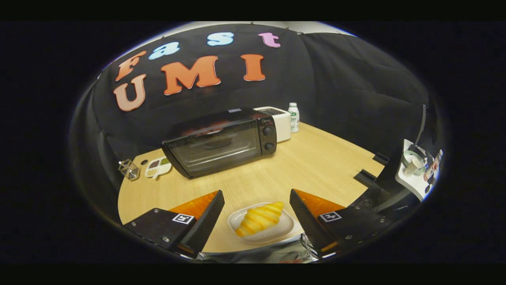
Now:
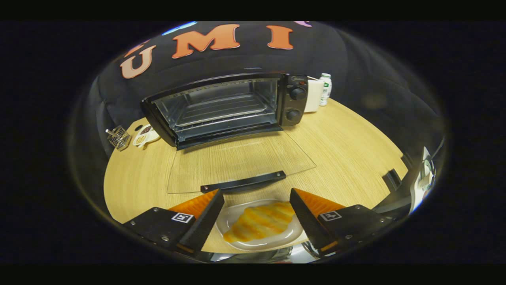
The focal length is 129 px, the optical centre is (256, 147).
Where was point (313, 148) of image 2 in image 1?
[289, 167]
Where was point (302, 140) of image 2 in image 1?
[280, 163]
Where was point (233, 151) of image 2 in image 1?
[231, 178]
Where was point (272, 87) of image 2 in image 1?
[251, 128]
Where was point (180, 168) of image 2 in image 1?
[193, 194]
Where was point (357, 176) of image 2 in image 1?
[329, 180]
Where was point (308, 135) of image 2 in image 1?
[285, 159]
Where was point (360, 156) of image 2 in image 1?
[330, 166]
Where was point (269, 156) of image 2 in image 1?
[258, 178]
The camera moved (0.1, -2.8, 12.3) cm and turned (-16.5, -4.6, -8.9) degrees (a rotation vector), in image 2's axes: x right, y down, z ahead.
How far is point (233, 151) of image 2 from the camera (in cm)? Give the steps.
In image 1: (231, 178)
Lens distortion: too large to triangulate
Depth by eye: about 32.0 cm
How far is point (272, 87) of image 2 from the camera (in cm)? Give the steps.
In image 1: (251, 128)
Lens distortion: too large to triangulate
Depth by eye: about 27.2 cm
